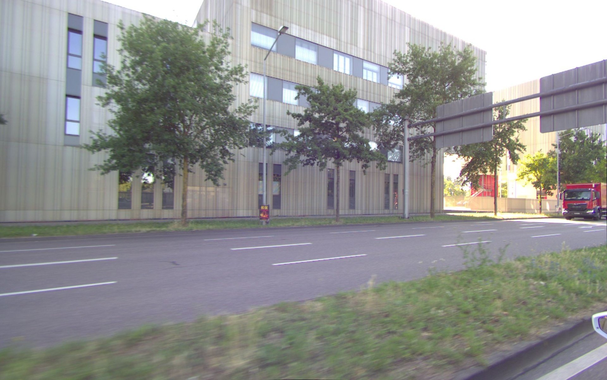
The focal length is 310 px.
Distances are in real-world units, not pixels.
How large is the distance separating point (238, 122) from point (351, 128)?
7219 mm

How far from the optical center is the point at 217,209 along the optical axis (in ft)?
77.4

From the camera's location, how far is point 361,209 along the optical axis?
103 feet

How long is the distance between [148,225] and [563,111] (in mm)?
21976

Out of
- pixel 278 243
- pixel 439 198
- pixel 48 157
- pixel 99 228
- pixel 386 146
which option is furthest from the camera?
pixel 439 198

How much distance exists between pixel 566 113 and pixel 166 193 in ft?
79.9

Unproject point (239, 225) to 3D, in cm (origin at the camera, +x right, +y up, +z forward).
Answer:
(-347, -167, 1618)

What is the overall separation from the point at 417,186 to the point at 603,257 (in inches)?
1181

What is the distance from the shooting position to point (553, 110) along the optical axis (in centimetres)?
1673

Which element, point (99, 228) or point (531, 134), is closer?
point (99, 228)

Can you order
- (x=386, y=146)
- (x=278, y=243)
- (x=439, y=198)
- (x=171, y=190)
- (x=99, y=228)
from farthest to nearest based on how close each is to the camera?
(x=439, y=198), (x=386, y=146), (x=171, y=190), (x=99, y=228), (x=278, y=243)

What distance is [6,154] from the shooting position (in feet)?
57.0

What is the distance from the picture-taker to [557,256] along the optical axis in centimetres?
631

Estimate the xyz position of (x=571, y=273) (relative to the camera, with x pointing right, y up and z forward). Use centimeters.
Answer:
(414, -121, 484)

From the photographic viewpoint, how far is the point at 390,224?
18768mm

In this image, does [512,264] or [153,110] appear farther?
[153,110]

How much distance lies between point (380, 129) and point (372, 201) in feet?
27.9

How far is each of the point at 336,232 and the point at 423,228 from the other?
548cm

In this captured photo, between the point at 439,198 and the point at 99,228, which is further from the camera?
the point at 439,198

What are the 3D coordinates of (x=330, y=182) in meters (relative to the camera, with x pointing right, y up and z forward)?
(2.36, 0.86, 29.61)

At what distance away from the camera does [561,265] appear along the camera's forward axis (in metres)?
5.16

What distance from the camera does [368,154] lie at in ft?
68.4

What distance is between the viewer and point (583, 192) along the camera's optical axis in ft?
99.8
